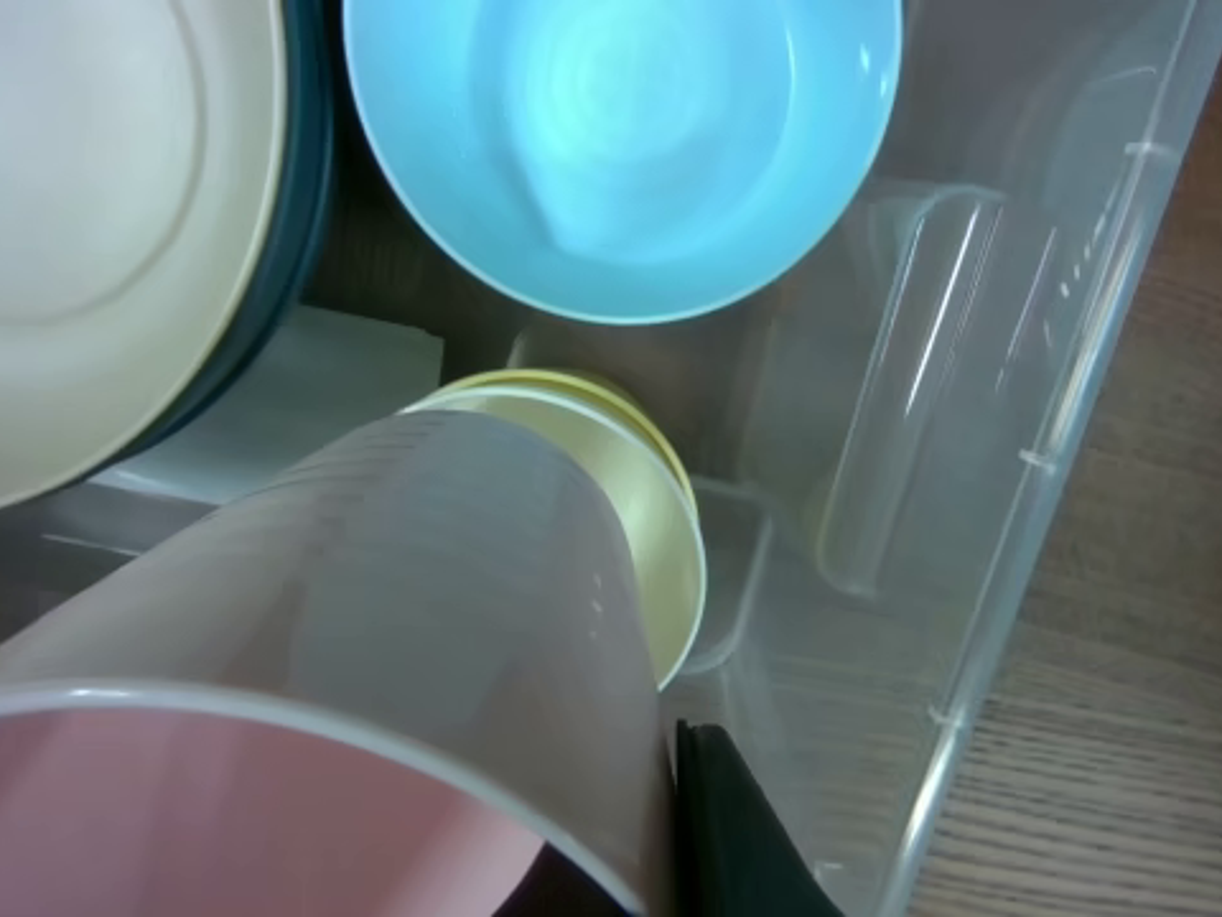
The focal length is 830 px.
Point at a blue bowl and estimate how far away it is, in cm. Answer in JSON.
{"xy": [625, 141], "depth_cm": 22.5}
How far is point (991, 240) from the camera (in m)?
0.261
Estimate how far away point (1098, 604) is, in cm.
29.5
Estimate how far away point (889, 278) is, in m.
0.263
